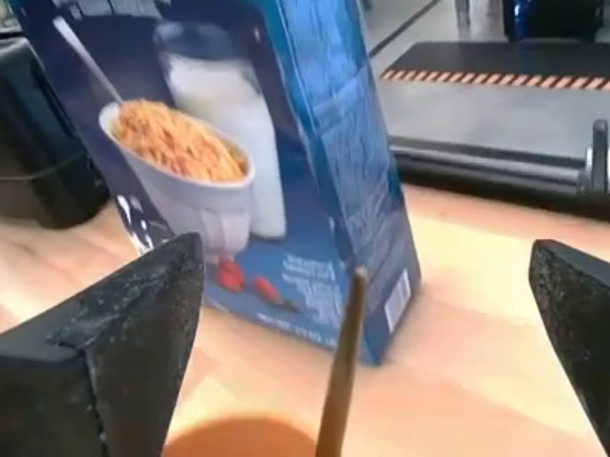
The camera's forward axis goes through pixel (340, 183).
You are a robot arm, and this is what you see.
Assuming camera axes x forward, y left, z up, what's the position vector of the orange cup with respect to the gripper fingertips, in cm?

[3.8, 4.0, -5.7]

